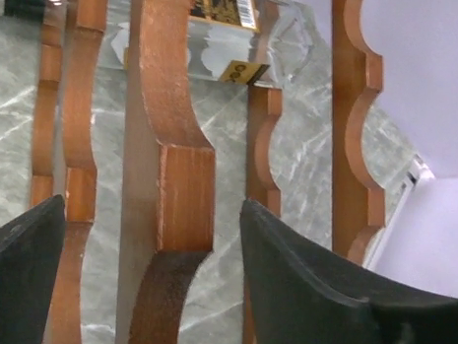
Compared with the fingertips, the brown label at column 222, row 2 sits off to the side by 4.8 cm right.
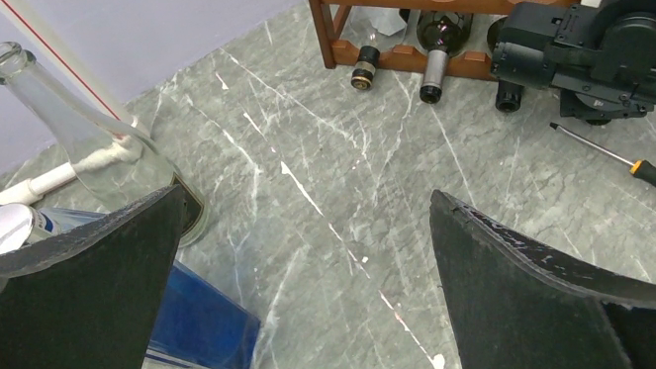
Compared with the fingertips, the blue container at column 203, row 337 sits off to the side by 9.0 cm left.
